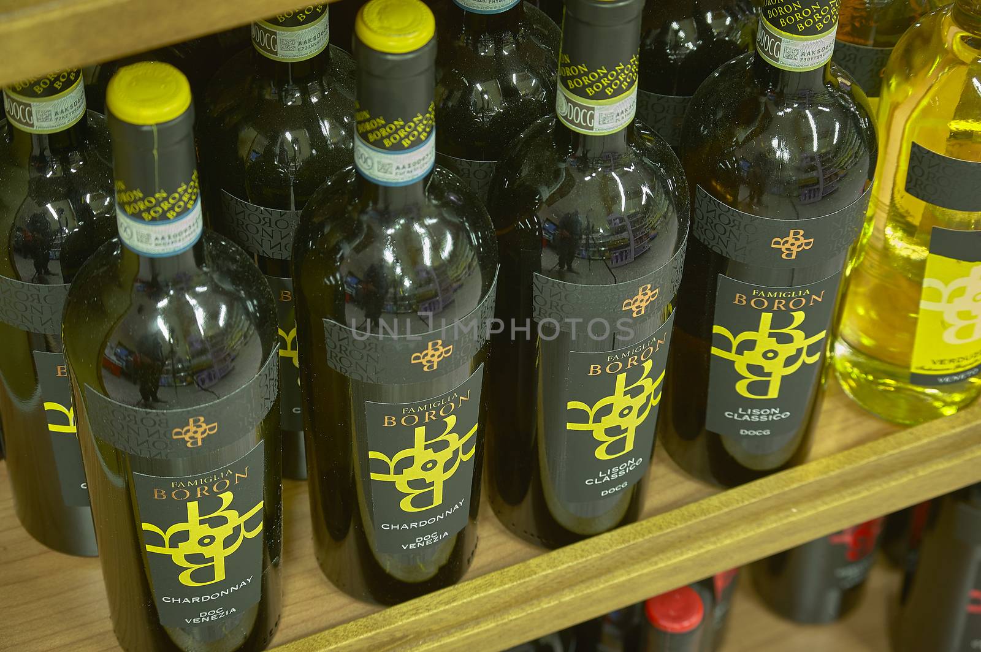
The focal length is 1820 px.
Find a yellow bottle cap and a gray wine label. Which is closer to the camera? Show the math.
Yellow bottle cap: at (148, 93), depth ≈ 65.6 cm
Gray wine label: at (186, 420), depth ≈ 73.5 cm
Comparison: 65.6 < 73.5
Closer: yellow bottle cap
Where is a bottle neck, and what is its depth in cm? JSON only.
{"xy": [395, 125], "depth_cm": 69.5}
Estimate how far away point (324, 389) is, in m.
0.798
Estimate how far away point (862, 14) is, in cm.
93.9
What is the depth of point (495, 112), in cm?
83.9
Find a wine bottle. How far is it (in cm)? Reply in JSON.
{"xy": [818, 575], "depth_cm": 117.9}
